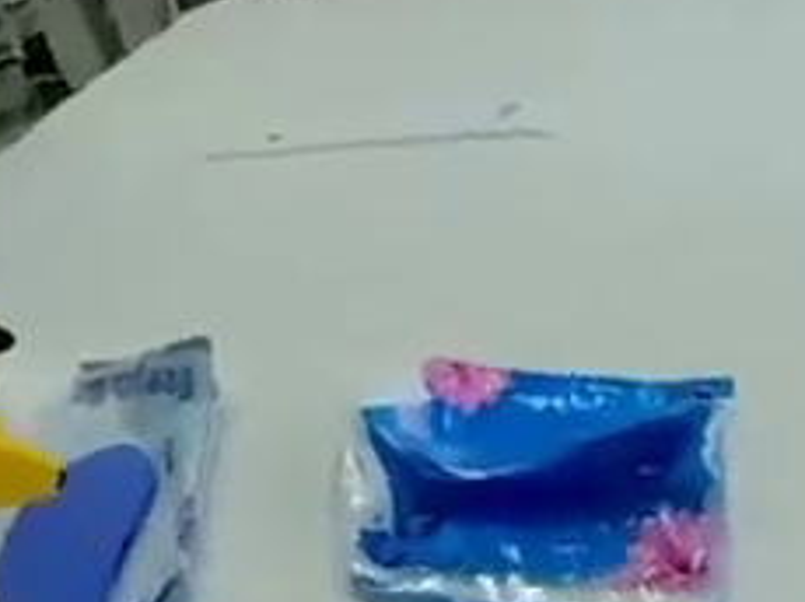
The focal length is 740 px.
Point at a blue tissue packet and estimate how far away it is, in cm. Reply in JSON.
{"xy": [544, 495], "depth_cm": 25.0}
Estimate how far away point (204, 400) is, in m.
0.337
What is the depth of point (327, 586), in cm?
26.1
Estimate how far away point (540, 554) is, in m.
0.244
